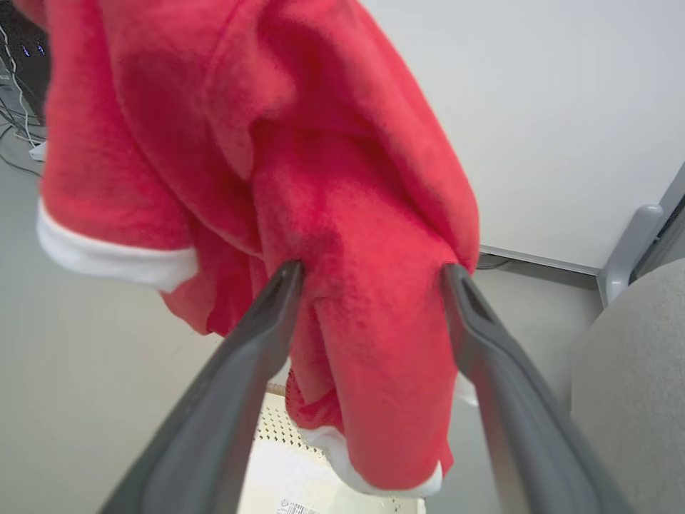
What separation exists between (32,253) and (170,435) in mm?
1144

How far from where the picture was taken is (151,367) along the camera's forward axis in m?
0.657

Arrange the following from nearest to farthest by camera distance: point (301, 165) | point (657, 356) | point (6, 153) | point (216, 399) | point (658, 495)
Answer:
point (216, 399)
point (301, 165)
point (658, 495)
point (657, 356)
point (6, 153)

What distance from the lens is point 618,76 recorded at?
440 mm

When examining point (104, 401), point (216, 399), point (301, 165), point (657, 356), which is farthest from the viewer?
point (104, 401)

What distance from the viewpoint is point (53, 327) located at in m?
0.741

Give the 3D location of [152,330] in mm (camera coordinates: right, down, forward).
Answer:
(-375, 144, 719)

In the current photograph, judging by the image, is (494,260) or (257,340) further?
(494,260)

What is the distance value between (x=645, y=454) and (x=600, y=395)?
107 millimetres

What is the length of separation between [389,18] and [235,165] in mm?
540

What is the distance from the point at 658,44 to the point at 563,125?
148mm

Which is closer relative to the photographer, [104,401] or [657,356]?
[657,356]

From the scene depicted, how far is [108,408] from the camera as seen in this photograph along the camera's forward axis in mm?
605

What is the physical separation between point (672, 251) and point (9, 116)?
7.380 feet

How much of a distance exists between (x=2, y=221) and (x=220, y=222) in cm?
131.3

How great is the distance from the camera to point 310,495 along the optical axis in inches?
18.77

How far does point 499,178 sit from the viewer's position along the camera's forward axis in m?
0.610

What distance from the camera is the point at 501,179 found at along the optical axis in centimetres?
60.8

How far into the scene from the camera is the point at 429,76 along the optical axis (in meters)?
0.546

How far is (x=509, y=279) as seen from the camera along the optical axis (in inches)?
29.51

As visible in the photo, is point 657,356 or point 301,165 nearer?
point 301,165

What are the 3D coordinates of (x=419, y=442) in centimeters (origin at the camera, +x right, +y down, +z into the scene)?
(2.8, 6.8, 12.6)

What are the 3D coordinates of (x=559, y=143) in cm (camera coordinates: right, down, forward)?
(34.9, -18.4, 52.8)
